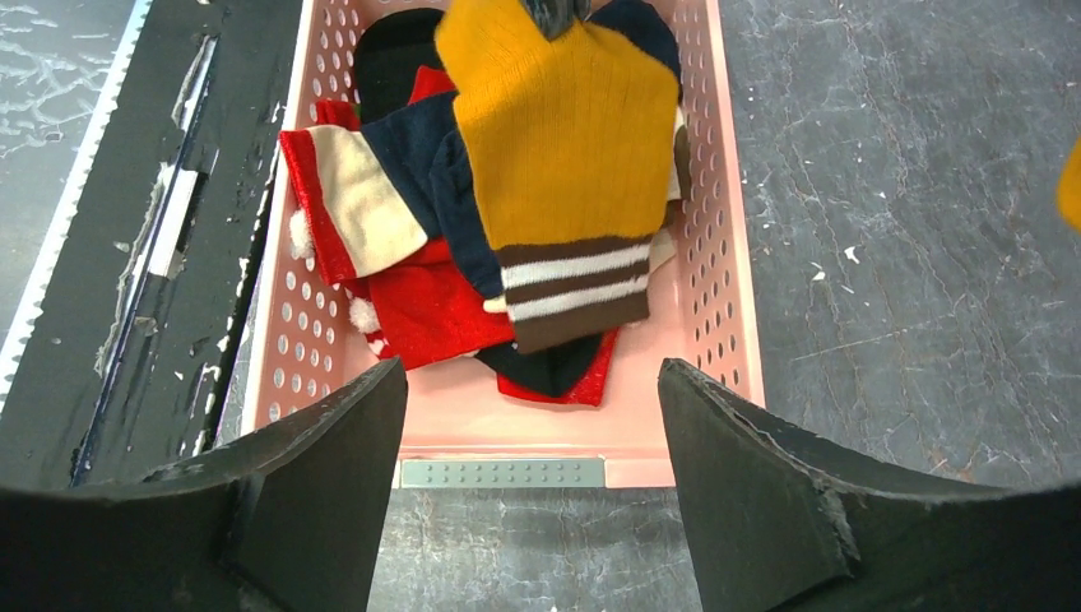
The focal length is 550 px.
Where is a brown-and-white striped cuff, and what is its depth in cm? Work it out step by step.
Position in the image: (575, 283)
Edges: (507, 302), (648, 274)
Size in pixels = sqrt((648 - 507)^2 + (302 - 274)^2) = 144 px
Physical size ≈ 7.1 cm
Depth = focal length * physical size / size in pixels = 550 * 7.1 / 144 = 27.1 cm
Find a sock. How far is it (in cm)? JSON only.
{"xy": [573, 96], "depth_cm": 19.9}
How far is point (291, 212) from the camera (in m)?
0.252
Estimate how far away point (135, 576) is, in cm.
5.4
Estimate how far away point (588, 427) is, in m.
0.297
